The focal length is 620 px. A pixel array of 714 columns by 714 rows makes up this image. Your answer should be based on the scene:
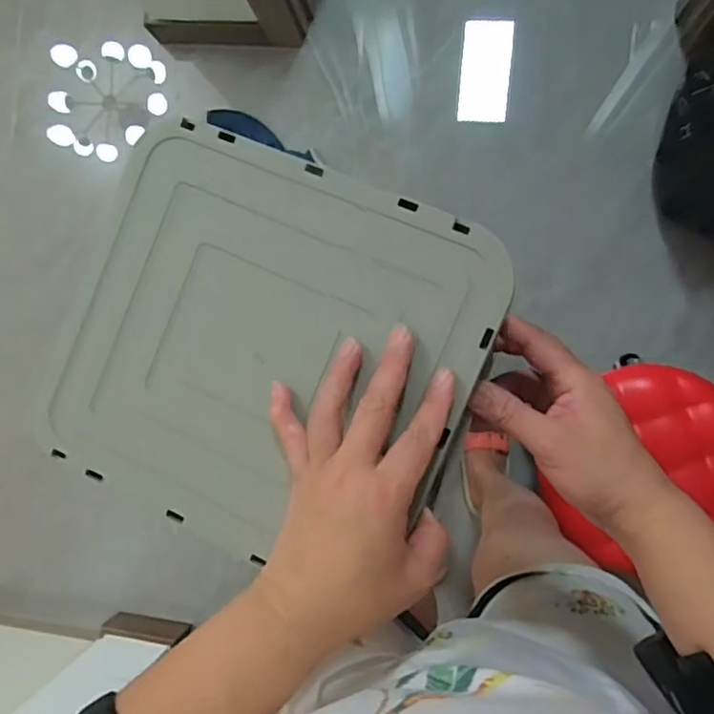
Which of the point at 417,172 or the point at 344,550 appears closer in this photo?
the point at 344,550

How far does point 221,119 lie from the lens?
1249 mm

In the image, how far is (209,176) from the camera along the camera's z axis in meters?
0.382

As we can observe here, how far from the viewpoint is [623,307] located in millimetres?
1199

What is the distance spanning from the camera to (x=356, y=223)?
0.362 m

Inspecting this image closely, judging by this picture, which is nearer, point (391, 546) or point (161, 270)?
point (391, 546)

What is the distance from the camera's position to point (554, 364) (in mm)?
371

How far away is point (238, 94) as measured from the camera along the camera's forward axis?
1276 mm

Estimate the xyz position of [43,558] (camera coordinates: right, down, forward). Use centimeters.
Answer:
(-63.4, 40.8, 124.8)

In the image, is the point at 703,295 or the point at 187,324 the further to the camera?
the point at 703,295

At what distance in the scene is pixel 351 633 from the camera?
29.9 centimetres

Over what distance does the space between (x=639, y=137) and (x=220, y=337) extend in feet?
3.442

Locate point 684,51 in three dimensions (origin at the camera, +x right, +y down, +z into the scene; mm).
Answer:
(586, -547, 1104)

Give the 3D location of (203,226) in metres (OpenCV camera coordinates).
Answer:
(-0.096, -0.081, 0.386)

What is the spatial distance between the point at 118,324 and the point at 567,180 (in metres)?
1.036

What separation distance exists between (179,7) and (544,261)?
852 mm

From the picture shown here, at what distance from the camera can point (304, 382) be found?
1.227 ft

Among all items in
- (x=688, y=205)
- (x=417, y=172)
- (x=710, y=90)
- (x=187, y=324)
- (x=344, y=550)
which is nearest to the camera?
(x=344, y=550)

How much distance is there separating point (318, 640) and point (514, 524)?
49.7cm

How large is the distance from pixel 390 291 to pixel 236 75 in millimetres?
1077

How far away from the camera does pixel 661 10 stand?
1.104 m

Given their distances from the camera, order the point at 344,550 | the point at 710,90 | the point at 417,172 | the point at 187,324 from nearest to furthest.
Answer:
the point at 344,550 → the point at 187,324 → the point at 710,90 → the point at 417,172

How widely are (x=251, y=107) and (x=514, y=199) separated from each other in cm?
57.9
